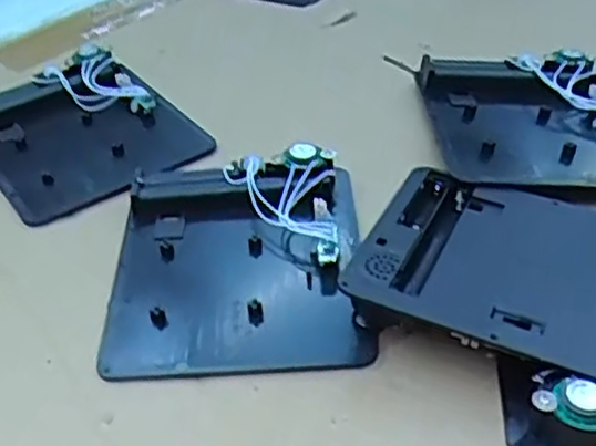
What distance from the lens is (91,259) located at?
1.177 feet

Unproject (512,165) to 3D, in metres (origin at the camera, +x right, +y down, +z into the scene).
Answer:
(0.105, -0.028, 0.383)

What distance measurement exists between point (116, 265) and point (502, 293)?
0.561ft

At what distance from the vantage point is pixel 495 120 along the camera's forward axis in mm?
445

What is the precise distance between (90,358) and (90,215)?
9.9 centimetres

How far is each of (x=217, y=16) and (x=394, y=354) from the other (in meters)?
0.377

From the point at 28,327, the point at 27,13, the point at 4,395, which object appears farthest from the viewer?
the point at 27,13

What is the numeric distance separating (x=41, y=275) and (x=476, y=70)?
0.896ft

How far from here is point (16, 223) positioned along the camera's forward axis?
15.19 inches

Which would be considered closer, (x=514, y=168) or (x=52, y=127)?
(x=514, y=168)

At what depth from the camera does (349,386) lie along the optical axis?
0.968 feet

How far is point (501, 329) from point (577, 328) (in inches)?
1.24

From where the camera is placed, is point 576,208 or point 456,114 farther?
point 456,114

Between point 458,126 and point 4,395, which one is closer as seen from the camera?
point 4,395

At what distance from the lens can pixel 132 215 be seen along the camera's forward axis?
1.245 ft

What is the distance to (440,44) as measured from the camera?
0.865m

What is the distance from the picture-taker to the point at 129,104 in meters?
0.460

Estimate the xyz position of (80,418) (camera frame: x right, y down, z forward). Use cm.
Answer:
(-8.1, 7.3, 28.7)

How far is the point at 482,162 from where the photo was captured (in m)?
0.386

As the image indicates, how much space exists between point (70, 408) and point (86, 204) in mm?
132

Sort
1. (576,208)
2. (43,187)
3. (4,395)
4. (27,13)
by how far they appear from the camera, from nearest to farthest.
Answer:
1. (4,395)
2. (576,208)
3. (43,187)
4. (27,13)

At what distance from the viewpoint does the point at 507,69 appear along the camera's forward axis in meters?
0.463

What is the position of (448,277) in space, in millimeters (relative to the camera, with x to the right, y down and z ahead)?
(59, 21, 309)
